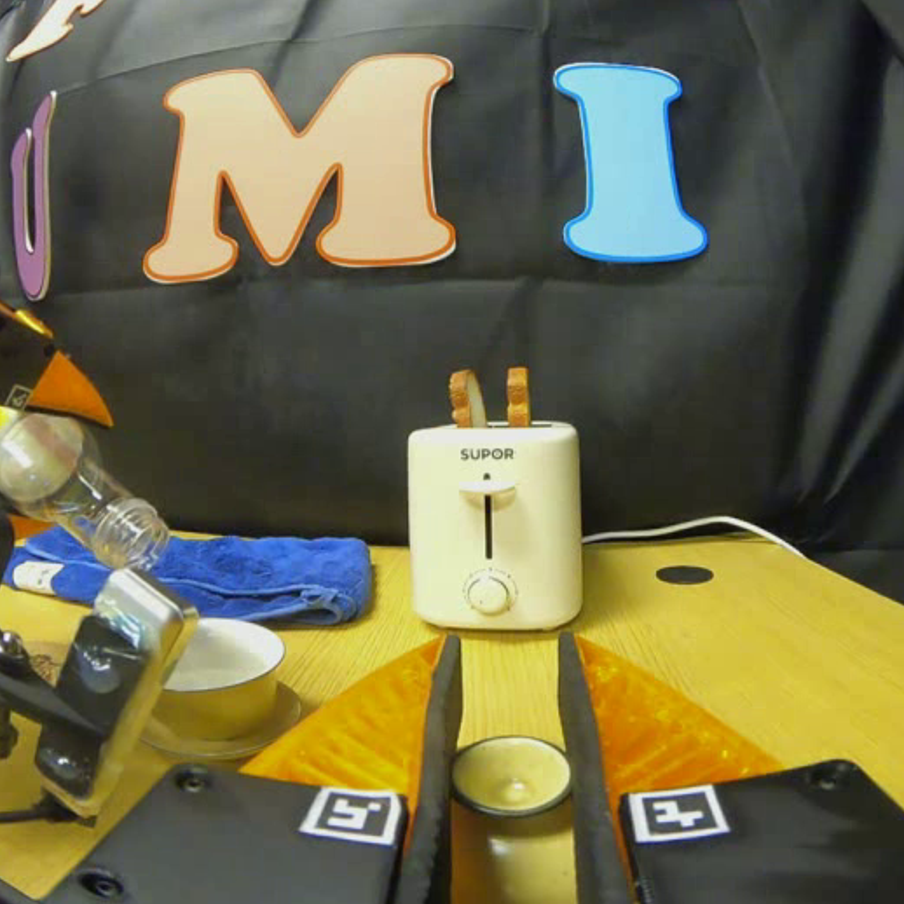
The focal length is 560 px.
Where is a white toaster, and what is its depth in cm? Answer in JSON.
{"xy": [496, 526], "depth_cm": 38.7}
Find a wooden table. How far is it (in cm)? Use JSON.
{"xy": [880, 683], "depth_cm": 24.6}
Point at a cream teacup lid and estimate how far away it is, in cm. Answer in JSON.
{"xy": [512, 782], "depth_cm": 9.2}
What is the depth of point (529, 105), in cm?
60.6
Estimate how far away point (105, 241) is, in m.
0.562
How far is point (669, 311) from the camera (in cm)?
61.6
